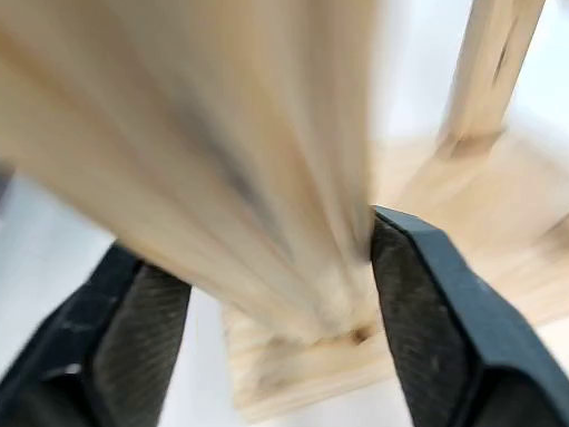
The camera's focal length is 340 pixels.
What's the z-distance of the spot at (497, 137) from the camera?

25.5 cm.

What's the z-distance of the spot at (464, 186) from the camera?

23.1 cm.

What's the z-distance of the spot at (123, 287) from the camera?

6.0 cm.

What's the z-distance of the spot at (508, 30) from the camera?

17.3 cm.

What's the z-distance of the spot at (74, 45) from the camera?

4.0 cm.

What's the z-distance of the spot at (281, 407) from the camera?

16.3 cm.

